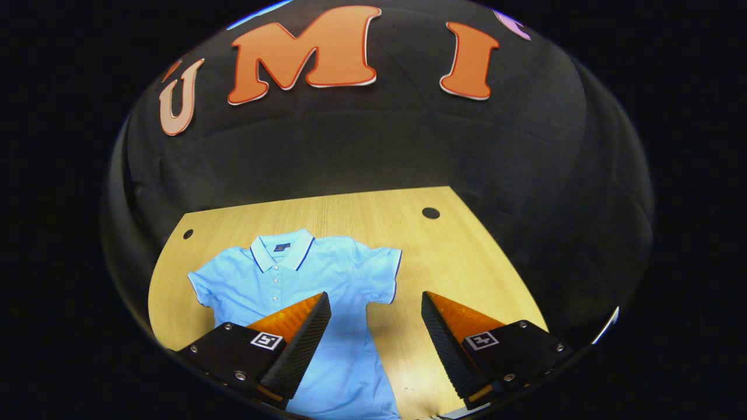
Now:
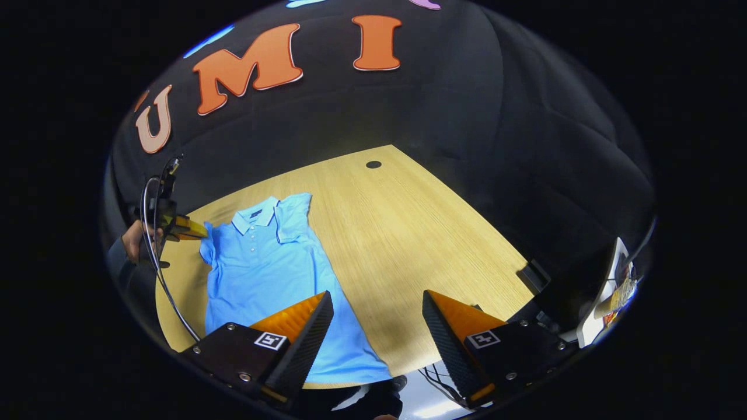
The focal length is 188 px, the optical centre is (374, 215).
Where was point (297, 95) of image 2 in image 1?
[360, 106]
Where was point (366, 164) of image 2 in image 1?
[422, 210]
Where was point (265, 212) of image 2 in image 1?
[295, 249]
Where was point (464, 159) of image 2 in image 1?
[519, 215]
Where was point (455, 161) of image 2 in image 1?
[509, 215]
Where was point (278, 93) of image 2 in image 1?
[337, 97]
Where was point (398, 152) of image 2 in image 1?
[457, 197]
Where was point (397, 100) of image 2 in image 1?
[474, 137]
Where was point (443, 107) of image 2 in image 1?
[515, 154]
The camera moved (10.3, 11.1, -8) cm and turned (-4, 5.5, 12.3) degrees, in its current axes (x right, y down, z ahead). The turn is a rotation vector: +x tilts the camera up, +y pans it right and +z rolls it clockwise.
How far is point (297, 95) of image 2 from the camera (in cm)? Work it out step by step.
Match in image 1: (360, 106)
Lens distortion: too large to triangulate
Depth by eye: about 41.3 cm
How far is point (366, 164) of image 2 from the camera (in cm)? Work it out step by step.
Match in image 1: (422, 210)
Lens distortion: too large to triangulate
Depth by eye: about 61.4 cm
